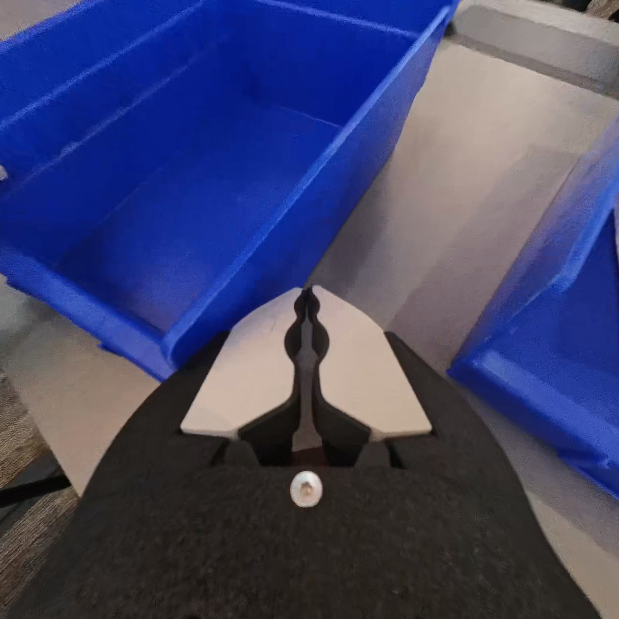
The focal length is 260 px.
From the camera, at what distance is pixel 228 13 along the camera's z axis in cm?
23.8

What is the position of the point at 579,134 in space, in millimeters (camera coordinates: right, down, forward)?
(272, -176, 262)

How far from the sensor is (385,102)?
5.43 inches

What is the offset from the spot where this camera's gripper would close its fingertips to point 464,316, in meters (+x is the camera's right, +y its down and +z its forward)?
(0.111, 0.015, 0.043)

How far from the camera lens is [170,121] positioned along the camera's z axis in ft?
0.785

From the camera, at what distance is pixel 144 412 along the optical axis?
0.067m

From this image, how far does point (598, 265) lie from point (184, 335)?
0.290 m

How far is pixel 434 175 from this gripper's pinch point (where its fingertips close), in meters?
0.194

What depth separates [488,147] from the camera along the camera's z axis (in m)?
0.258

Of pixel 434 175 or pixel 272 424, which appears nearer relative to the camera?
pixel 272 424

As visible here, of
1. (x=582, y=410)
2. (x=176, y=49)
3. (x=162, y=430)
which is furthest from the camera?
(x=176, y=49)

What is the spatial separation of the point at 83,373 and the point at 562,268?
25.6 cm

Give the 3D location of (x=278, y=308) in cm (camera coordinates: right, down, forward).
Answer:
(-1.3, 0.0, 10.7)

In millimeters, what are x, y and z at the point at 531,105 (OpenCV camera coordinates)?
(242, -223, 283)

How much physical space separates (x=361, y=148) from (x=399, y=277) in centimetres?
9.4

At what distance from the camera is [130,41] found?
19.3 cm

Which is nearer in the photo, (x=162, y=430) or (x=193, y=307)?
(x=162, y=430)

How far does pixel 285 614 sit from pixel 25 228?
0.269m

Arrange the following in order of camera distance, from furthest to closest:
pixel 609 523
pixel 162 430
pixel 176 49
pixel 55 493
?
pixel 55 493 > pixel 176 49 > pixel 609 523 > pixel 162 430

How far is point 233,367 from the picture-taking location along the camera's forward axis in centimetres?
8.0

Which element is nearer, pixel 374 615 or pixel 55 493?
pixel 374 615

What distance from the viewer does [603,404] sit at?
6.26 inches

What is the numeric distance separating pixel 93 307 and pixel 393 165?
0.263m

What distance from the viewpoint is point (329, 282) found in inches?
7.86

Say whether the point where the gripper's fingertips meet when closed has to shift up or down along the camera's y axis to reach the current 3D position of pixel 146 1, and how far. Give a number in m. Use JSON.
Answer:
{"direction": "up", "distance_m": 0.218}

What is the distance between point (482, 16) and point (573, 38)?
120mm

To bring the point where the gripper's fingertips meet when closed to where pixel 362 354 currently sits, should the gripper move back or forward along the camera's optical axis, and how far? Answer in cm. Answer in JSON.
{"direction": "back", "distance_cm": 5.8}
